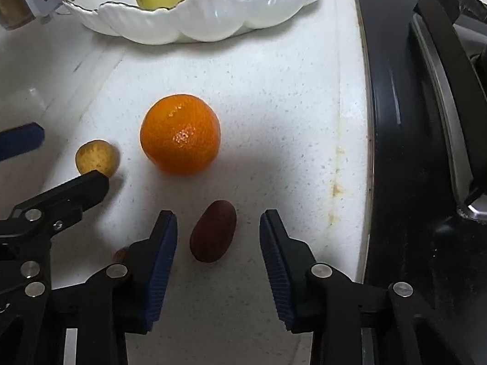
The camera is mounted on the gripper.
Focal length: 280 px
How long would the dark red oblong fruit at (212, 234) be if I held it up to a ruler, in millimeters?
33 mm

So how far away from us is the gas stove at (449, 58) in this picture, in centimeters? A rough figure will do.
14 cm

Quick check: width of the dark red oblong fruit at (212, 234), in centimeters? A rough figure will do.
2 cm

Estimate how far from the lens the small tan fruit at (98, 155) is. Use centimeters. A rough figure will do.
16 cm

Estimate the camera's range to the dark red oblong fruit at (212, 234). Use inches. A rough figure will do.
5 in

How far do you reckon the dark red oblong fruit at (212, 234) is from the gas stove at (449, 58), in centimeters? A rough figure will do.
19 cm

